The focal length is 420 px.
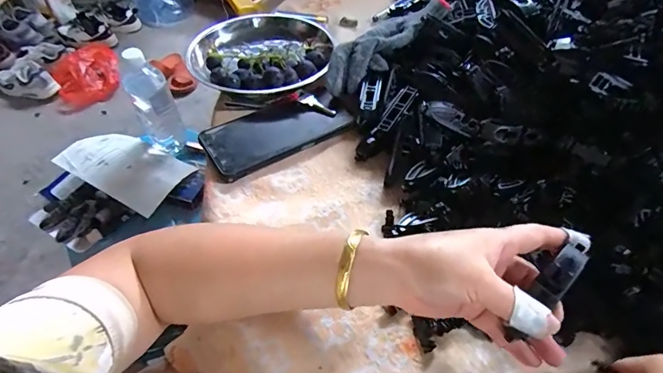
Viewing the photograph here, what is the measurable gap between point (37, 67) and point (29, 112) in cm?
19.5

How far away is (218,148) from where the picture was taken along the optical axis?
0.443 meters

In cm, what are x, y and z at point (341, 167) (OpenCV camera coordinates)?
(1.0, -2.0, 44.3)

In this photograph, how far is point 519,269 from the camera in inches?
11.99

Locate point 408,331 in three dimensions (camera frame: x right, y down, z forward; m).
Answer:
(0.060, 0.114, 0.330)

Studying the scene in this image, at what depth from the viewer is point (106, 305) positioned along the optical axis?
0.908ft

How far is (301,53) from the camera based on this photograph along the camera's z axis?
522 mm

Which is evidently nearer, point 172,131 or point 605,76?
point 605,76

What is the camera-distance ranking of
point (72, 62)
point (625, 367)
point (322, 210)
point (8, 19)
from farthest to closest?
point (8, 19), point (72, 62), point (322, 210), point (625, 367)

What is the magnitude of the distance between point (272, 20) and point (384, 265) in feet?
1.446

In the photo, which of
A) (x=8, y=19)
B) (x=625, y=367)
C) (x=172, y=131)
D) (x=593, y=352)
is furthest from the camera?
(x=8, y=19)

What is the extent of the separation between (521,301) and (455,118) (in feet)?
0.638

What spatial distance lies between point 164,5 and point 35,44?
0.645m

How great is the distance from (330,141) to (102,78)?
1746 millimetres

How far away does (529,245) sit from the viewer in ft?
0.958

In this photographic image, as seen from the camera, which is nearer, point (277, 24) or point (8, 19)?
point (277, 24)

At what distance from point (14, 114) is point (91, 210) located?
1.502 m

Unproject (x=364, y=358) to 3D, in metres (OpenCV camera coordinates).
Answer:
(0.024, 0.129, 0.316)

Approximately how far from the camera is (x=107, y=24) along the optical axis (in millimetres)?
2152

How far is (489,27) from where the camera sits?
443mm

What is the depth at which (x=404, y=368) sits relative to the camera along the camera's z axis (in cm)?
31.3

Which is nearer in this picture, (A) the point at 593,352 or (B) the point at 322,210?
(A) the point at 593,352

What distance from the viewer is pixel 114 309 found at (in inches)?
10.95
